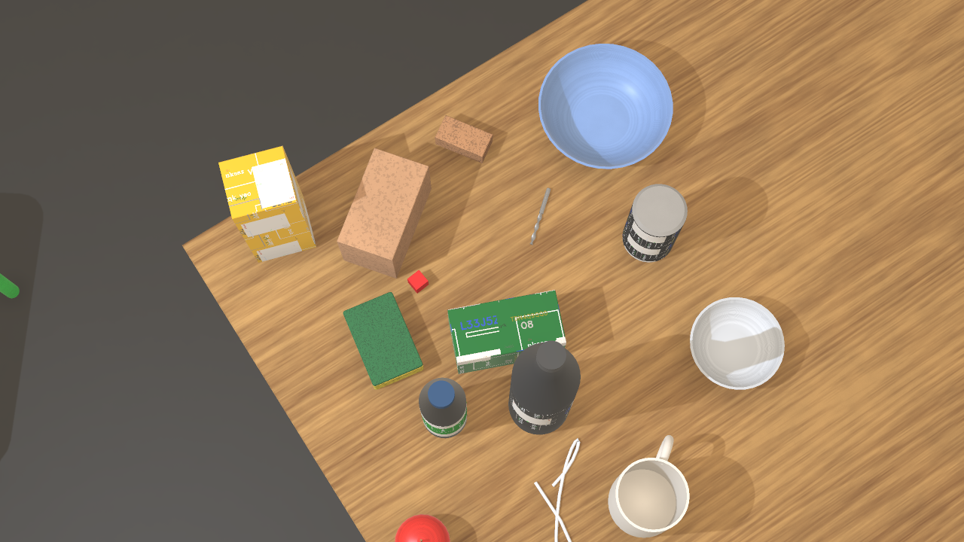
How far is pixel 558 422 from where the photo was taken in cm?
157.0

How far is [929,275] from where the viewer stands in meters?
1.680

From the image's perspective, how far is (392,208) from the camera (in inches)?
63.45

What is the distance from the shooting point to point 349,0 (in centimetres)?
279.0

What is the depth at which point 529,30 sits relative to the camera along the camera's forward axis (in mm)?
2772

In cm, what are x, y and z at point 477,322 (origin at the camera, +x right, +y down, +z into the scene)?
(-0.6, 6.2, 158.8)

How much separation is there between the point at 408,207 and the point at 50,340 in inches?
49.63

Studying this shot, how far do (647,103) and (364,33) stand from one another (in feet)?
3.863

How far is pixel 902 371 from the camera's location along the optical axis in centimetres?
164.7

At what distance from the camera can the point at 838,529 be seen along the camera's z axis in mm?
1596

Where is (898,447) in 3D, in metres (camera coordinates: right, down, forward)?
(0.511, 0.217, 1.622)

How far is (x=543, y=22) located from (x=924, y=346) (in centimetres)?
134.9

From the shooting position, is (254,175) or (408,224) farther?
(408,224)

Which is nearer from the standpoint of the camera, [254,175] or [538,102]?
[254,175]

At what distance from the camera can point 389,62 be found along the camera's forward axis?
2752 mm

